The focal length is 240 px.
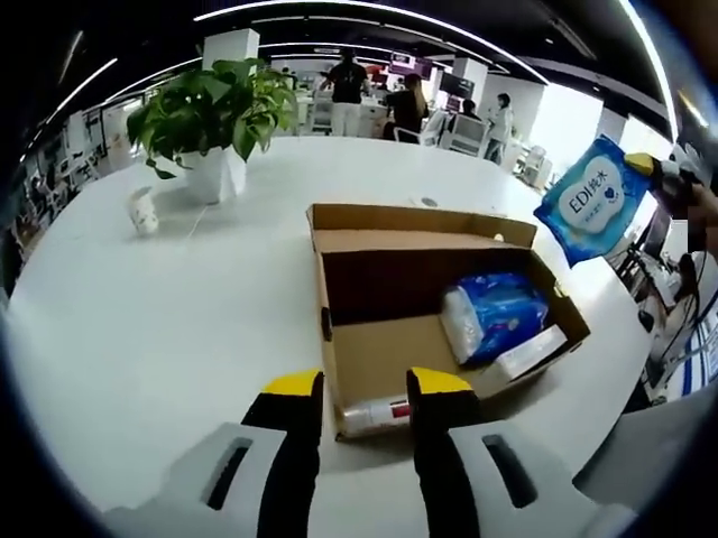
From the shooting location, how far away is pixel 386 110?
2.495 meters

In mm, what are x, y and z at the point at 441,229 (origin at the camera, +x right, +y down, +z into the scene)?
(133, -69, 406)

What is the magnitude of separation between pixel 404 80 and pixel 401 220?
107.47 inches

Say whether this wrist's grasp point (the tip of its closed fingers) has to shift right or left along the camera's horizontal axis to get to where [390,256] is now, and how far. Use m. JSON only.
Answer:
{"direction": "right", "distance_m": 0.026}

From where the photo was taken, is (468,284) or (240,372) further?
(468,284)

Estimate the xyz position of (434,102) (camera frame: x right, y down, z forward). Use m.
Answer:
(1.067, -2.621, 2.968)

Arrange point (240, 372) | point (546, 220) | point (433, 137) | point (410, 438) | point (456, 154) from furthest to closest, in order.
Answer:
point (433, 137) → point (456, 154) → point (546, 220) → point (240, 372) → point (410, 438)

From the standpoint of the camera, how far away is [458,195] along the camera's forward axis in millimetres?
591

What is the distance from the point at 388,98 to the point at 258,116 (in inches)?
101.98

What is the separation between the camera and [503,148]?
9.246 feet

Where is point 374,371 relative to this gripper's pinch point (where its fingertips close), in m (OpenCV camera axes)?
(0.009, 0.055, 0.099)

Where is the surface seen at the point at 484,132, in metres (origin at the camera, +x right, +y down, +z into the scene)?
(1.521, -1.758, 2.438)

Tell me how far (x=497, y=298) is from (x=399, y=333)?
0.120 meters

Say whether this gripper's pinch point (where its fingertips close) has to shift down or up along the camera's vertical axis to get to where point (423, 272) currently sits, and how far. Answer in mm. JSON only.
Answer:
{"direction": "up", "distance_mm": 44}

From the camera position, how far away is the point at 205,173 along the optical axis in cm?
35.1

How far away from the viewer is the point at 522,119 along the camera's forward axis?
3.575m

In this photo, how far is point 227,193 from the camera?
1.375 feet

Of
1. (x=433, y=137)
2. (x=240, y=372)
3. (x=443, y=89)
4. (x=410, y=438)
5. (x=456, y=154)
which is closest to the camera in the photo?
(x=410, y=438)

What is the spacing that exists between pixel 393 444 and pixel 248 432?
0.564 ft

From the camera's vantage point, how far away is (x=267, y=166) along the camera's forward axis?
1.910ft

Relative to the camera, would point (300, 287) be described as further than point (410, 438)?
Yes

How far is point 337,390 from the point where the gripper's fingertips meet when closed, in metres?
0.031

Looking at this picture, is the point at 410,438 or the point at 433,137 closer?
the point at 410,438

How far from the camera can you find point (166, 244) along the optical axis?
0.310 m

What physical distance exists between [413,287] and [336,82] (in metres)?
2.805

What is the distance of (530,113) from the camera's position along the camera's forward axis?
3.353 m

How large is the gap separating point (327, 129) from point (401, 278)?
2966 mm
